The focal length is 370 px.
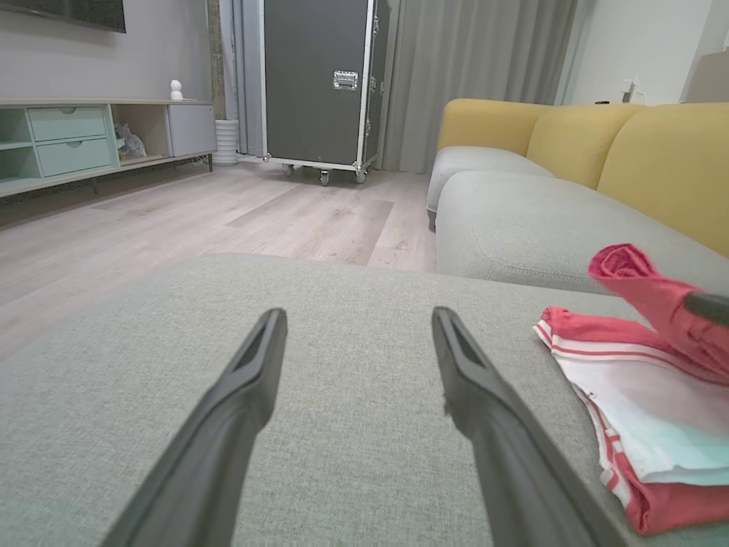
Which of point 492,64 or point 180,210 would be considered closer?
point 180,210

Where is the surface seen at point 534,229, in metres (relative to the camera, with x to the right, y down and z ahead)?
(0.336, -0.086, 0.740)

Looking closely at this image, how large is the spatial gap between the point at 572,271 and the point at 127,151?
2499 mm

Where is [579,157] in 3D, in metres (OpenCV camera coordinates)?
(0.971, -0.525, 1.702)

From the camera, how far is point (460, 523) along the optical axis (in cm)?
17.7

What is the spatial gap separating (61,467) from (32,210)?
2.103 metres

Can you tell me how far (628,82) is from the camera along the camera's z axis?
1.982 metres

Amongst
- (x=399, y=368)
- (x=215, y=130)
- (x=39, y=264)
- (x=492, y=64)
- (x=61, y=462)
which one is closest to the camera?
(x=61, y=462)

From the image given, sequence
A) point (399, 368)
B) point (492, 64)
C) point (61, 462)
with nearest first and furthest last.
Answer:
point (61, 462) < point (399, 368) < point (492, 64)

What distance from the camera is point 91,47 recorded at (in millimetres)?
2036

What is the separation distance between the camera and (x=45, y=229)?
1499mm

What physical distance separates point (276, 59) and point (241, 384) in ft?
9.090

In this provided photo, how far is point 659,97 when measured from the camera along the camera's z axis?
1681 mm

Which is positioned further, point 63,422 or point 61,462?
point 63,422

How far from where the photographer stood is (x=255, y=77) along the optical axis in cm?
350.8

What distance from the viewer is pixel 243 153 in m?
3.547

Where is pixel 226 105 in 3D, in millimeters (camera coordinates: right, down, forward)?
(-1146, -1402, 3100)

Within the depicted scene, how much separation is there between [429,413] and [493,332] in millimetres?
124

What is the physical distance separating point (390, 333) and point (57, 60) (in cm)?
251.1

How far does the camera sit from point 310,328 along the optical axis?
1.051 ft

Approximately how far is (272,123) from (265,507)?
270.5 cm

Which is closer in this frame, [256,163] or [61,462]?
[61,462]

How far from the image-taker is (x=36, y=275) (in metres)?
1.135
